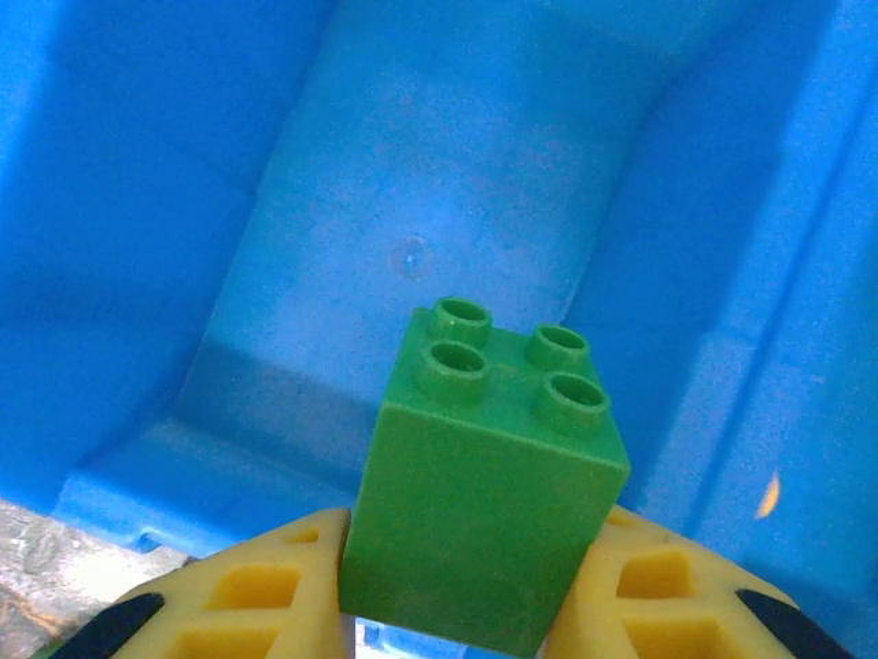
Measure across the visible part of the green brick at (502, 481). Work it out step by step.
Actual size ≈ 3.0 cm
Edges: (372, 447), (607, 510)
Size in the image = √((607 - 372)² + (510 - 447)²) = 243 px
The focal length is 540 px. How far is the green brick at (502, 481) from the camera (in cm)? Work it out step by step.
Depth = focal length × actual size / size in the image = 540 × 3.0 / 243 = 6.7 cm
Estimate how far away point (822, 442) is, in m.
0.209
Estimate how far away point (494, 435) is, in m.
0.062
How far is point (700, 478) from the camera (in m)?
0.100
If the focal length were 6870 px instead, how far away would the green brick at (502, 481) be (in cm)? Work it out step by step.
Depth = focal length × actual size / size in the image = 6870 × 3.0 / 243 = 84.8 cm
